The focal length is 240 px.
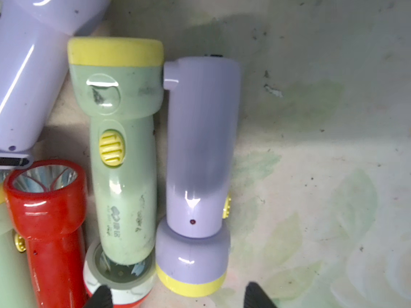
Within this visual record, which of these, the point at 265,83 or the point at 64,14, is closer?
the point at 64,14

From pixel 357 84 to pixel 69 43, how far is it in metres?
0.153

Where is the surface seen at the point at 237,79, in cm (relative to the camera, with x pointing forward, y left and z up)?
(11.8, -1.4, 3.2)

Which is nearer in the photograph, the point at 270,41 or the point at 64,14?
the point at 64,14

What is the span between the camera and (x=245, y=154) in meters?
0.163

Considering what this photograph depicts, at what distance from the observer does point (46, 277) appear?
15.3cm

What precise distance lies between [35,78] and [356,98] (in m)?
0.175

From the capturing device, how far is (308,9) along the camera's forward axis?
13.7cm

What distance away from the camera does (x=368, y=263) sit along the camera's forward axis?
0.188m

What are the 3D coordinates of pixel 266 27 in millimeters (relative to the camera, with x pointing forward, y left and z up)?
(139, -32, 64)

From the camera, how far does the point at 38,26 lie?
0.105 metres

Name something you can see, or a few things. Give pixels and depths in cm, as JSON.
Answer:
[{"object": "flashlights", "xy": [122, 163], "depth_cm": 12.2}]

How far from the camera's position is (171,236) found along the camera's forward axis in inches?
5.40

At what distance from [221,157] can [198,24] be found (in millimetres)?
72

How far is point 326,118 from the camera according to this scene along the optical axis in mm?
156

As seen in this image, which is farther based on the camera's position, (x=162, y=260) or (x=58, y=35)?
(x=162, y=260)

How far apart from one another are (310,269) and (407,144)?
9.8 centimetres

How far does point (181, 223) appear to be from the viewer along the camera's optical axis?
0.438 feet
